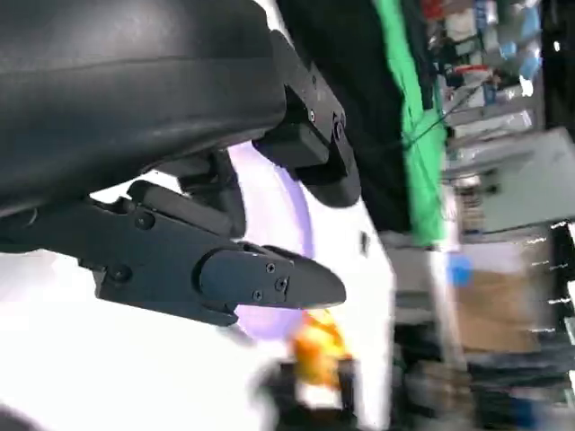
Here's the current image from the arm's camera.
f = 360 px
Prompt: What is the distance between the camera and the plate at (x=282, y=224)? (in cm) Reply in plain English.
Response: The plate at (x=282, y=224) sits 41.4 cm from the camera.

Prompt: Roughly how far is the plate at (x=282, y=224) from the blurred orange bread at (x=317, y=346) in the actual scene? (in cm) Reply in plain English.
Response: The distance of the plate at (x=282, y=224) from the blurred orange bread at (x=317, y=346) is about 14.3 cm.

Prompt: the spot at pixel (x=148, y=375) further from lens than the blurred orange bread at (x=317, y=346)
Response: No

